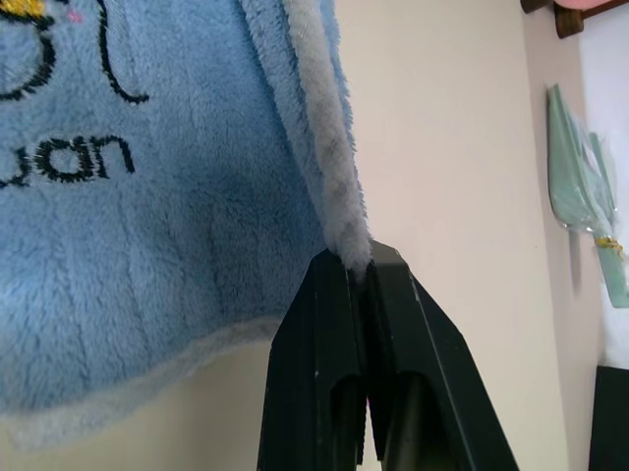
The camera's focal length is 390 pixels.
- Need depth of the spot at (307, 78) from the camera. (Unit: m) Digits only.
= 0.089
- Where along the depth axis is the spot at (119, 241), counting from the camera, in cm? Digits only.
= 8.2
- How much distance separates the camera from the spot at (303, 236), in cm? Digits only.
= 10.2
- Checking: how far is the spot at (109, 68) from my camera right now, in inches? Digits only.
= 3.4
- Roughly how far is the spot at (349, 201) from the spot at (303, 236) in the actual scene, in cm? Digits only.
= 2.4
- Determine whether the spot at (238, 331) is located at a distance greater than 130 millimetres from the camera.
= No
